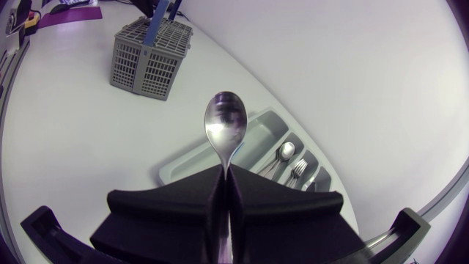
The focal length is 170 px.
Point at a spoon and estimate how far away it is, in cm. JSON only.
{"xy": [225, 112], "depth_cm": 10.6}
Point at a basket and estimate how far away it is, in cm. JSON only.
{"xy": [145, 65], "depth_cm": 27.3}
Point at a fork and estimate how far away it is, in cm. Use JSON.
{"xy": [300, 166], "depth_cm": 41.2}
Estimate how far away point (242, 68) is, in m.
0.72
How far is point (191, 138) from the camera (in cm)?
32.4
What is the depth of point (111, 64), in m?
0.33
